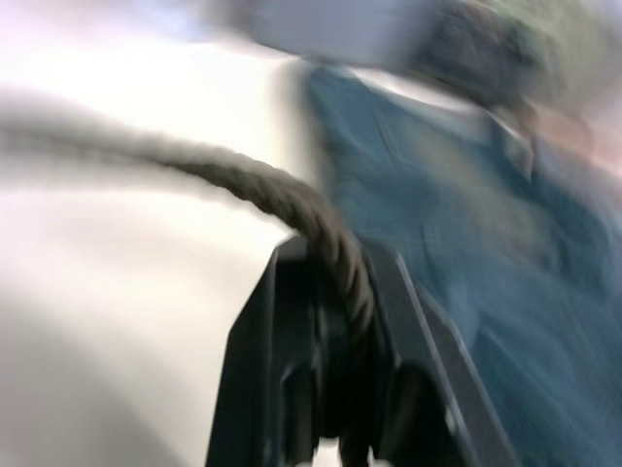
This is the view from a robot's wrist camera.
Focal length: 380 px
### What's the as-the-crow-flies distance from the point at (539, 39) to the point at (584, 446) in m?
0.500 m

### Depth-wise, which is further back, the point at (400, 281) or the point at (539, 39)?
the point at (539, 39)

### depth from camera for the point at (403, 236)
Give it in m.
0.230 m

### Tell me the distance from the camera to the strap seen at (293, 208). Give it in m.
0.067 m

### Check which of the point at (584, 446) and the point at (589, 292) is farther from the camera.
the point at (589, 292)

